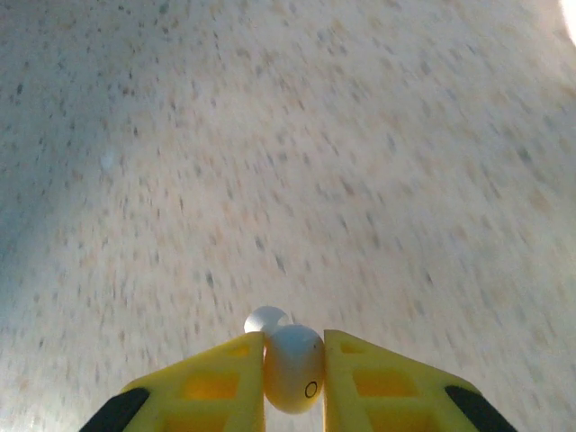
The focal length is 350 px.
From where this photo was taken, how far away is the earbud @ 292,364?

8.3 centimeters.

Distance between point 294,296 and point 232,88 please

8.7 centimeters.

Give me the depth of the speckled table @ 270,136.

13.9 centimeters.

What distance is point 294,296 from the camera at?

13.7 centimeters.

